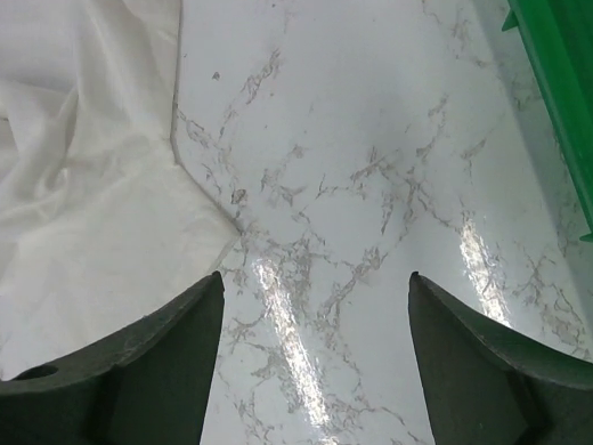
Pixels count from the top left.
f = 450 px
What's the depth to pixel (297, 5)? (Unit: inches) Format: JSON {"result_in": 11}
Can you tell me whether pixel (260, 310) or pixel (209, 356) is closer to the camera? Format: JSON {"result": "pixel (209, 356)"}
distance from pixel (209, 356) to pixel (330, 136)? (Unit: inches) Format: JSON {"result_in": 7}
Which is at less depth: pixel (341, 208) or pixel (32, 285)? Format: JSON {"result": "pixel (341, 208)"}
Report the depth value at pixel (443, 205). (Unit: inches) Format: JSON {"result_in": 10}
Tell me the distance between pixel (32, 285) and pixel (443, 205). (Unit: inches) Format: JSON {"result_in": 12}
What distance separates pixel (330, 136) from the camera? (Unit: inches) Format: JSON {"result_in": 11}
